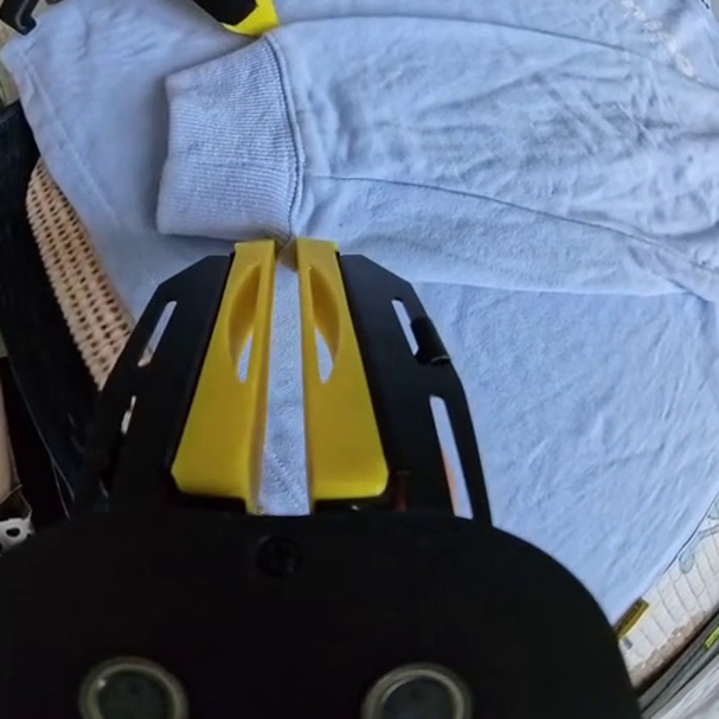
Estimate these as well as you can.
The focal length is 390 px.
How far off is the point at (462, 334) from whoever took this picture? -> Its depth is about 29.5 cm.
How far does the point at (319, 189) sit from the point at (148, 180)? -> About 13.6 cm apart.
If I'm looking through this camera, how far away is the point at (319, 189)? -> 26.3 cm or so.
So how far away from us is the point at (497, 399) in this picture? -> Looks like 29.9 cm.
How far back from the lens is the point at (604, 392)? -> About 31.1 cm.
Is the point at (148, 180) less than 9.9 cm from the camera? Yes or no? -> no
